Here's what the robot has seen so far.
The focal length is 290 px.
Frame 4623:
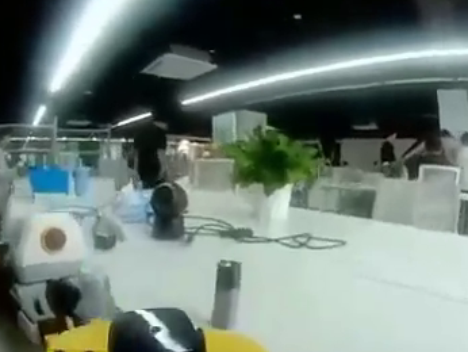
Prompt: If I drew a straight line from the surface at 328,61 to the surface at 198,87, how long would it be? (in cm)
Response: 232 cm

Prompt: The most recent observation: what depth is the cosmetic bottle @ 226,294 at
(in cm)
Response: 30 cm

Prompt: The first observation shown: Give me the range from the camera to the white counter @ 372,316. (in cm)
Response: 33 cm

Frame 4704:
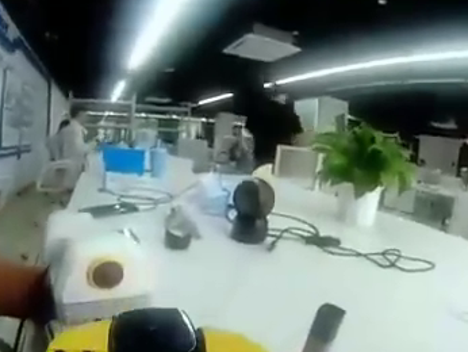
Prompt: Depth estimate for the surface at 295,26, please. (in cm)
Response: 343 cm

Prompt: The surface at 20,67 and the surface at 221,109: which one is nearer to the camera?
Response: the surface at 20,67

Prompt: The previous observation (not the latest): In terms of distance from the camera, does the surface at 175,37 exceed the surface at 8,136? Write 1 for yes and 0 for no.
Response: 0

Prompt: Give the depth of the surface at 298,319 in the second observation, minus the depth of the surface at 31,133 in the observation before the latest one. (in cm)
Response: -410 cm

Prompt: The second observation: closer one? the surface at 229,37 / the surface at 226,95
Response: the surface at 229,37

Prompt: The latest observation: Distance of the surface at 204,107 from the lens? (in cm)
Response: 559 cm

